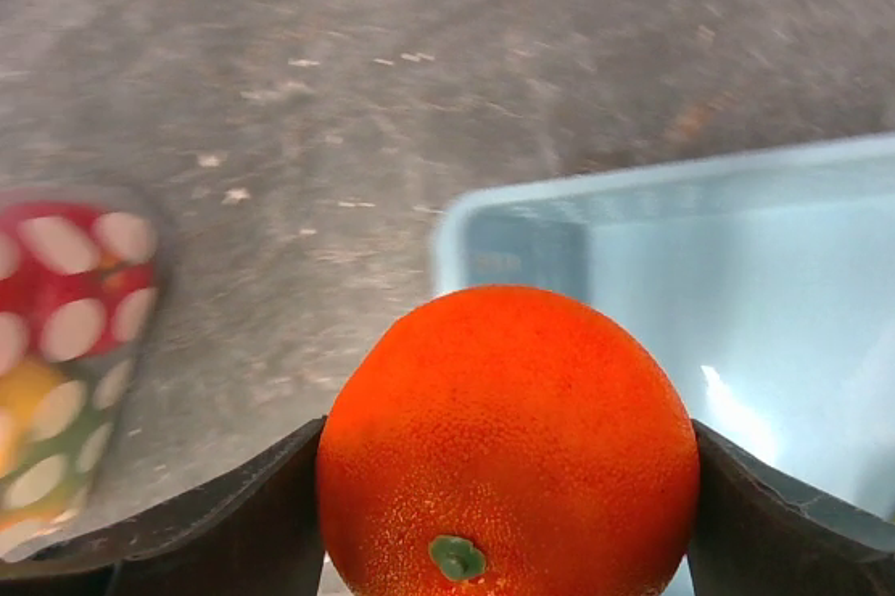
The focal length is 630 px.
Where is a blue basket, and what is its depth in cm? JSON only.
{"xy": [676, 248], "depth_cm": 28.0}
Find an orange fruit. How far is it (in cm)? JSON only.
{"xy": [507, 459], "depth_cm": 10.3}
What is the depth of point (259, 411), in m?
0.344
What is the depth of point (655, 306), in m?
0.286
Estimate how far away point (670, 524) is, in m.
0.112
